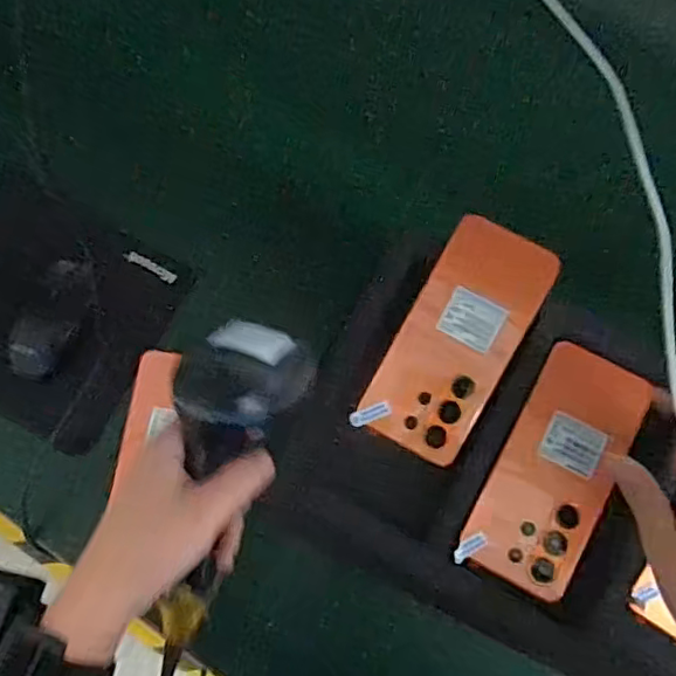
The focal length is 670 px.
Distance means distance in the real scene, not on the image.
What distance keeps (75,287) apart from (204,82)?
224mm

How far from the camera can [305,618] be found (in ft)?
1.775

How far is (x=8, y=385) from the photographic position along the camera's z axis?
0.596 m

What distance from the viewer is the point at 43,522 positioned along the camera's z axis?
573 millimetres

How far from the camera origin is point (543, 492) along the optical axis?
462 mm

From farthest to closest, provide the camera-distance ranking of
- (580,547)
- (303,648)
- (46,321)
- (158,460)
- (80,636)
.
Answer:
1. (46,321)
2. (303,648)
3. (580,547)
4. (158,460)
5. (80,636)

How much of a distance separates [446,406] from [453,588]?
16.8cm

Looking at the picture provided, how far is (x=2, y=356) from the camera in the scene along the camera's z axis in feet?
1.959

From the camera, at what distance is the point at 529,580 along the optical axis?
17.91 inches

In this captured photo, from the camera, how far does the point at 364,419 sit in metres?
0.479

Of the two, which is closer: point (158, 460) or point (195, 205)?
point (158, 460)

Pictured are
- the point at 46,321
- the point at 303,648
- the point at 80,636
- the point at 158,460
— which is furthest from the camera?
the point at 46,321

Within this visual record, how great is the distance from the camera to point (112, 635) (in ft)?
1.122

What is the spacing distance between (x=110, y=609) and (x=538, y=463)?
291 mm

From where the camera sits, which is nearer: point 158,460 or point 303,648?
point 158,460

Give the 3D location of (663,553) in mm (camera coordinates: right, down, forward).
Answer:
(180, 119, 371)

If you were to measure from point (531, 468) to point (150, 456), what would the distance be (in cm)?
26.0

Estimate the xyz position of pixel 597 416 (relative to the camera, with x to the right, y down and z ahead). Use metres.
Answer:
(0.213, 0.065, 0.552)

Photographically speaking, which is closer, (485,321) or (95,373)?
(485,321)

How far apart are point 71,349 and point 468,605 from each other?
0.404 meters

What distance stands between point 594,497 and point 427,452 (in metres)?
0.118

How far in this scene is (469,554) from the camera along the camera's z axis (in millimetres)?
457

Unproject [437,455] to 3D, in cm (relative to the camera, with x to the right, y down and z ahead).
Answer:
(7.1, 8.3, 47.6)
